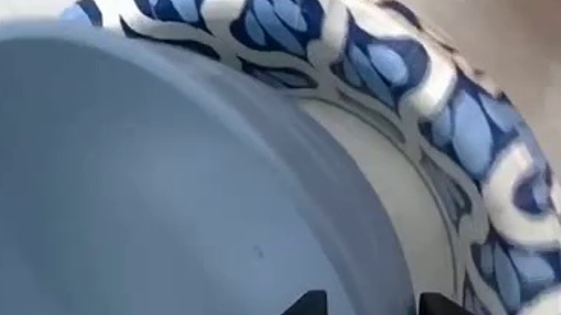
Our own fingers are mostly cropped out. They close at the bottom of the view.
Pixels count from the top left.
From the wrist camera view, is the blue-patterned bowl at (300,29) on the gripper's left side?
yes
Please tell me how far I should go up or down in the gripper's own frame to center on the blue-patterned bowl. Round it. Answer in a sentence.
For the arm to point straight at the blue-patterned bowl, its up/down shift in the gripper's own frame is 0.06m up.
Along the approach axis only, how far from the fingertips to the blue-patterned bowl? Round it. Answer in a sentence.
The approach depth from the fingertips to the blue-patterned bowl is about 0.03m.
